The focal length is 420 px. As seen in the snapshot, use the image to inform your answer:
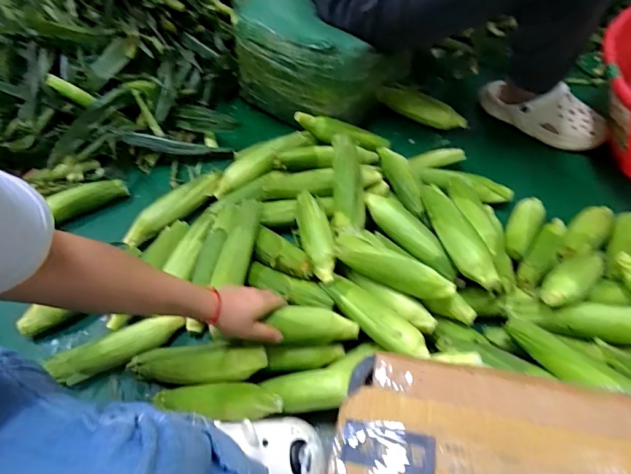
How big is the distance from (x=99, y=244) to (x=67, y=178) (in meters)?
0.582

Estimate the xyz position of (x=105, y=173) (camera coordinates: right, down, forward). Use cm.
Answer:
(-47.1, -14.2, 94.7)

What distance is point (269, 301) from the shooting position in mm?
633

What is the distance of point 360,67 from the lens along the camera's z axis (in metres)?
0.844

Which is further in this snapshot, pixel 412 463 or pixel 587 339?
pixel 587 339

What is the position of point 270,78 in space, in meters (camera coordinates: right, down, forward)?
(-0.099, -0.353, 0.944)

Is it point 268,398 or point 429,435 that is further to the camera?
point 268,398

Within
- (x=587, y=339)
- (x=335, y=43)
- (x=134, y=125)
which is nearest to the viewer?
(x=587, y=339)

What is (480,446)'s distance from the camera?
15.05 inches

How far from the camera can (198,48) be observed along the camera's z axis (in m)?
1.023

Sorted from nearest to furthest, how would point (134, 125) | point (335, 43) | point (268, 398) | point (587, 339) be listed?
point (268, 398)
point (587, 339)
point (335, 43)
point (134, 125)

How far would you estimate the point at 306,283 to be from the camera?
709 mm

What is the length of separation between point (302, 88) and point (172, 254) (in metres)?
0.442

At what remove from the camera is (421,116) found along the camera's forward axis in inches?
40.02

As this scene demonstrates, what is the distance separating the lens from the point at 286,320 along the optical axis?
0.648m

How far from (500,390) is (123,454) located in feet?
1.119

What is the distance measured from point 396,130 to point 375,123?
5.5cm

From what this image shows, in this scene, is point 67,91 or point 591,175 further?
point 591,175

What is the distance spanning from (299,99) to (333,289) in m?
0.463

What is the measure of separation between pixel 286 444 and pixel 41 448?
0.390m

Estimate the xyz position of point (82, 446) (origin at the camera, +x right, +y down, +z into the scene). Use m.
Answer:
(-0.136, 0.122, 0.246)

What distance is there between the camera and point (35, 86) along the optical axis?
88.2 cm

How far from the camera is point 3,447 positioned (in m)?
0.255
